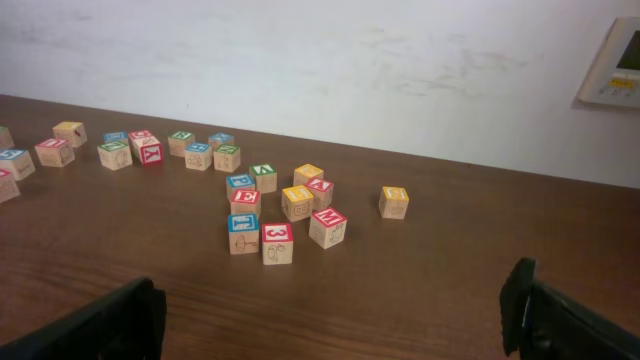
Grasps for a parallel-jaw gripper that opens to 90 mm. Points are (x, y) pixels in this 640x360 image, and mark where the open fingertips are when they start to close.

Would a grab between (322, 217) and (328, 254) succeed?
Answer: Yes

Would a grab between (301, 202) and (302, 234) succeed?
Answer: No

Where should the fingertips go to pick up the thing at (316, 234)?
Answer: [[297, 232], [353, 230]]

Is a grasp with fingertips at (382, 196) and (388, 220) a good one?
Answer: Yes

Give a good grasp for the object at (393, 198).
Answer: [[369, 206], [413, 212]]

